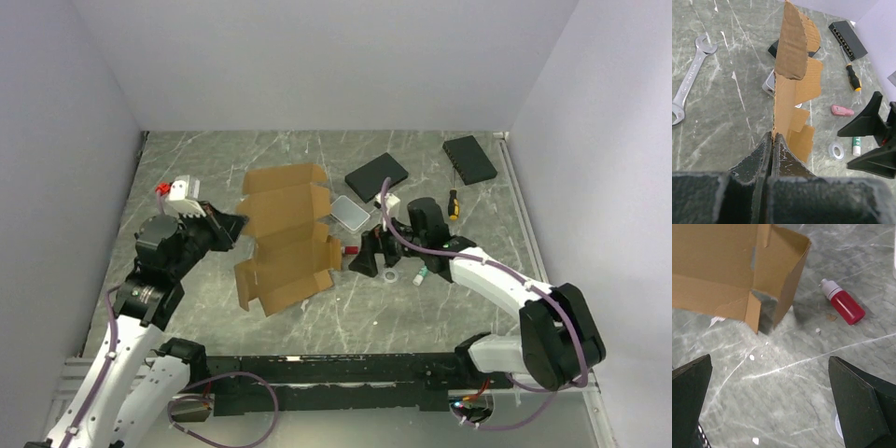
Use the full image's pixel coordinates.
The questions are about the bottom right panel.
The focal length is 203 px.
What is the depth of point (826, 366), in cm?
22.7
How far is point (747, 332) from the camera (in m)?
0.277
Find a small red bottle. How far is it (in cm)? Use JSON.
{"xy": [843, 303], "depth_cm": 20.7}
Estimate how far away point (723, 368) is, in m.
0.290
